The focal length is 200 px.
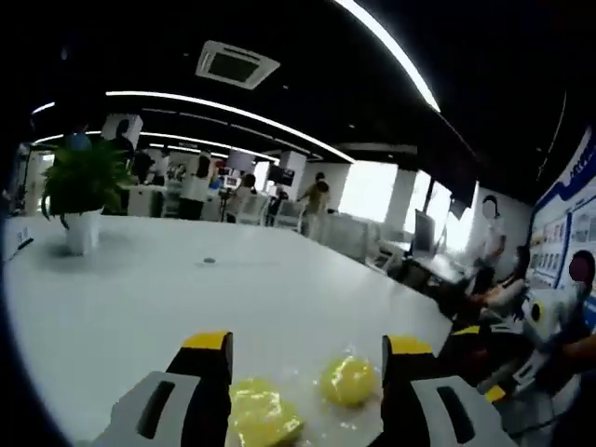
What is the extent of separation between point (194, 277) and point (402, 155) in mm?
5087

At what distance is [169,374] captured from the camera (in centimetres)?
5.4

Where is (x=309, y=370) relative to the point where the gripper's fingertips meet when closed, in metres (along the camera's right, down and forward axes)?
(0.005, 0.146, 0.136)

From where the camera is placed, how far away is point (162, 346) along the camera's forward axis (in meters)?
0.204

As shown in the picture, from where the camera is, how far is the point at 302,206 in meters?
3.486

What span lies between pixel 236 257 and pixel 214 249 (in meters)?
0.097

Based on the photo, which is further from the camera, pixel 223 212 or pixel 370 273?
pixel 223 212

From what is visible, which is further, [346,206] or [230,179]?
[346,206]

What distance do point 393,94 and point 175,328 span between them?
3.160 m

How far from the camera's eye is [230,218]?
2881mm

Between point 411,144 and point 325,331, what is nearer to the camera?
point 325,331

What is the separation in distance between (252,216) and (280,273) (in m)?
2.400

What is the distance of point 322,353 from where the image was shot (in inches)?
12.04

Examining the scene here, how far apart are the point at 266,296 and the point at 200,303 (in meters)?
0.160

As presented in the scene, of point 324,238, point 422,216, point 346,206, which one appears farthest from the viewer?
point 346,206

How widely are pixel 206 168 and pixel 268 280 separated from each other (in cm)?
235.5

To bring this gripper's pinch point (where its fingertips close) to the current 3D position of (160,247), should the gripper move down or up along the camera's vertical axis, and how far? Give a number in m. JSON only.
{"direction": "up", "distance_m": 0.037}

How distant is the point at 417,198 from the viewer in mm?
4190

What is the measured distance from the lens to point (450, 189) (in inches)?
31.03

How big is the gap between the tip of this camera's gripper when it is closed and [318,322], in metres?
0.299

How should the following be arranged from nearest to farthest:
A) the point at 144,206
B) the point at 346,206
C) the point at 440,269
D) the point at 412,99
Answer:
the point at 440,269 → the point at 412,99 → the point at 144,206 → the point at 346,206

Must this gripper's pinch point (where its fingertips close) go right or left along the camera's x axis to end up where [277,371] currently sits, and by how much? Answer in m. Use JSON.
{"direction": "left", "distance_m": 0.042}

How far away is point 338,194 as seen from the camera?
568.4cm

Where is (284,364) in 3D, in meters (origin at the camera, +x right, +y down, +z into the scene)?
(-0.036, 0.187, 0.262)

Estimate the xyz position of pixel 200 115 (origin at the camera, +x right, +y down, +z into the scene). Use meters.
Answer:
(-2.762, -3.273, 3.719)

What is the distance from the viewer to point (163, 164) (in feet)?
10.066

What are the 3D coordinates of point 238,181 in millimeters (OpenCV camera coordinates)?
(-1282, -1149, 3367)
